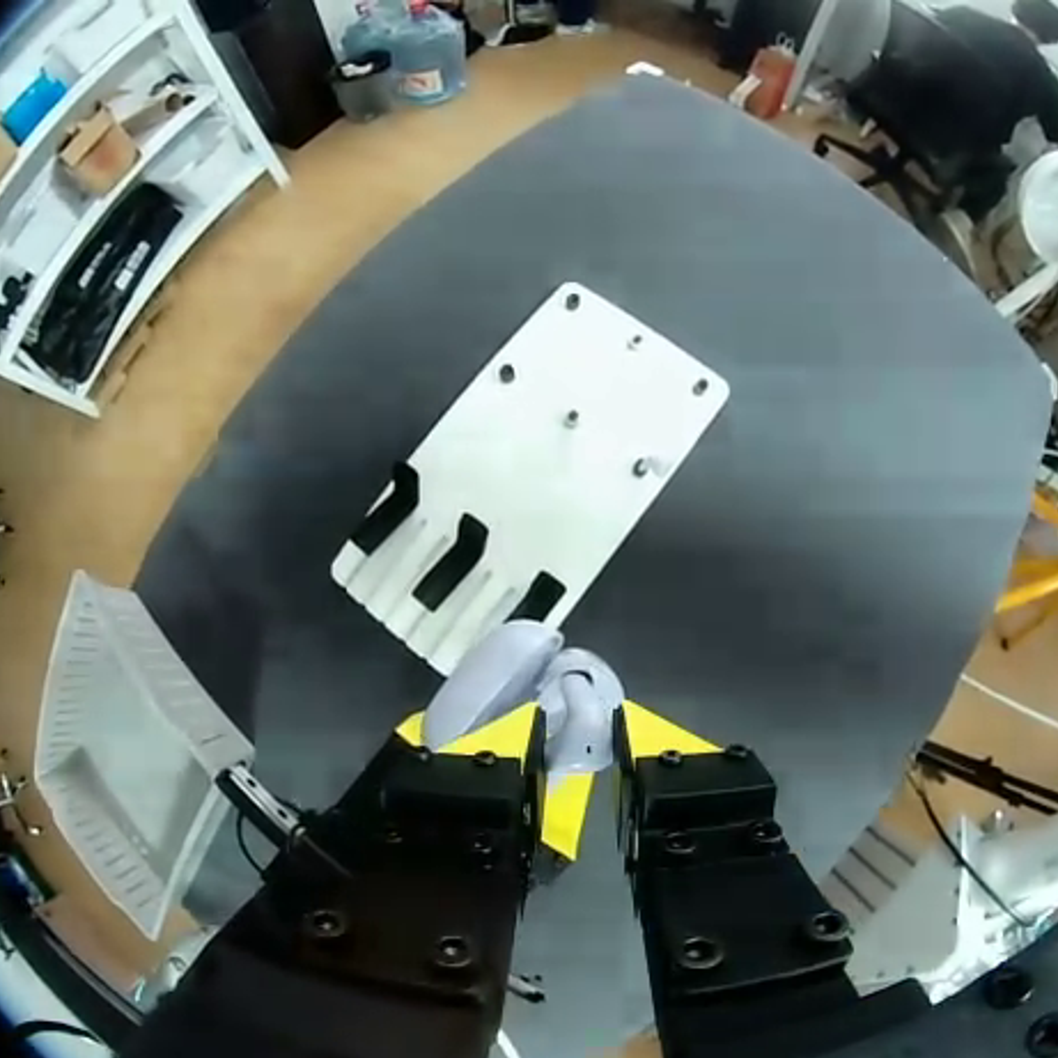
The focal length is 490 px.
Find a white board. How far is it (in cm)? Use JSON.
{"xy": [588, 411], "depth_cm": 34.7}
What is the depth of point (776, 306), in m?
0.375
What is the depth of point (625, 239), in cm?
37.4
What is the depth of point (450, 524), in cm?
33.3
